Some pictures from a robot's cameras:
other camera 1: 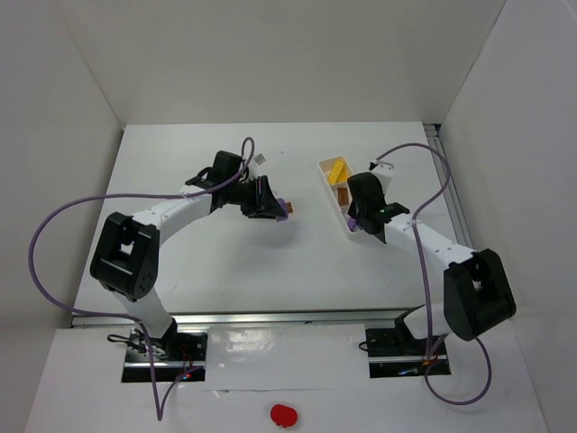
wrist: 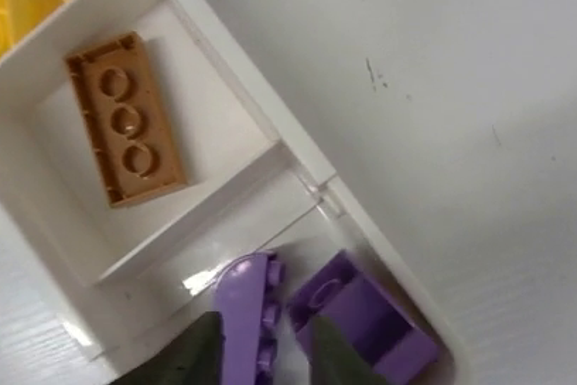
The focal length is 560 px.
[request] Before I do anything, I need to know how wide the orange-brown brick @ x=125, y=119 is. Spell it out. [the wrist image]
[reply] Three centimetres.
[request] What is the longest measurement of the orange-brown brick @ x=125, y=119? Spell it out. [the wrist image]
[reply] Six centimetres.
